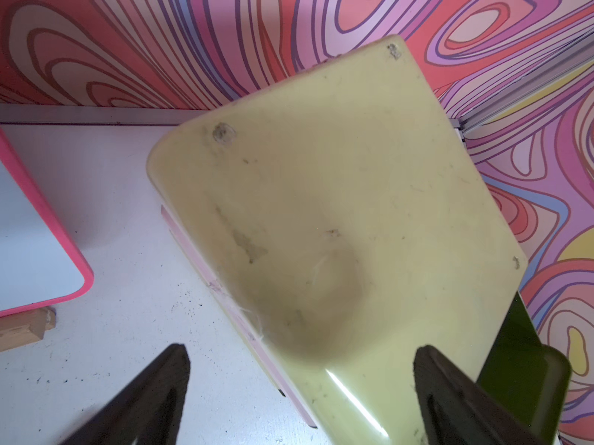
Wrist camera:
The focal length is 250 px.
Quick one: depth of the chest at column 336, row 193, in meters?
0.126 meters.
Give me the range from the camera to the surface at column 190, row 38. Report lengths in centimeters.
27.0 centimeters.
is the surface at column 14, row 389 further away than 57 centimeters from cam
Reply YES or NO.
NO.
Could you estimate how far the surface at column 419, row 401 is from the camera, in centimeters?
9.3 centimeters.
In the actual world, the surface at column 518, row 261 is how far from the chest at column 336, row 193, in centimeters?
17.2 centimeters.
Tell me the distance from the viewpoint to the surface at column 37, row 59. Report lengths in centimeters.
25.3 centimeters.
